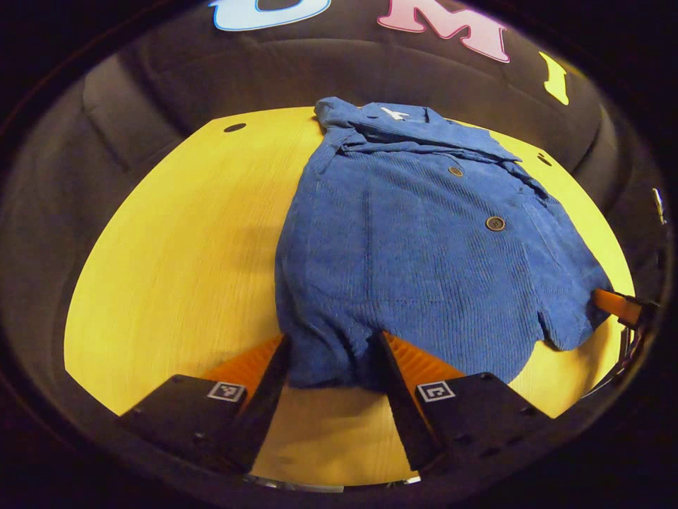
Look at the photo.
viewer distance to the blue corduroy shirt at pixel (424,240) - 19 centimetres
the yellow table at pixel (183,232) distance from viewpoint - 22 centimetres
line length the yellow table at pixel (183,232) to the blue corduroy shirt at pixel (424,240) - 26 centimetres
depth to the spot at pixel (443,189) - 23 centimetres
depth reading for the spot at pixel (296,314) - 15 centimetres
